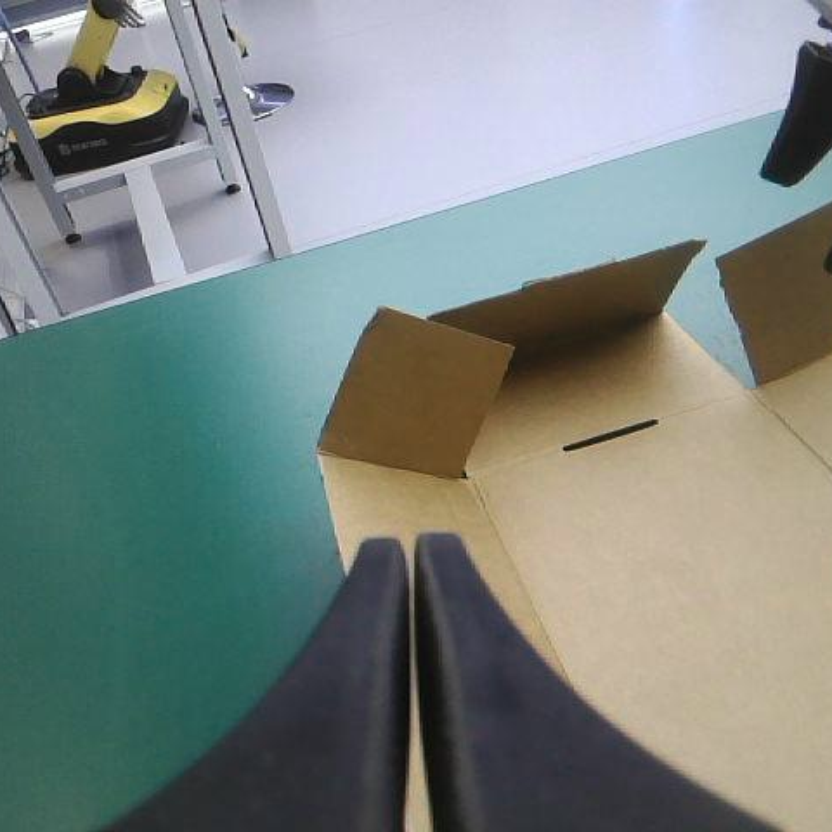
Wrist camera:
Q1. Checking alignment with the box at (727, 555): does the arm go left or right?
A1. From what I can see, right.

Q2. Would the gripper still be short of the box after advancing 20 inches in the direction it points? True or false?
A2. false

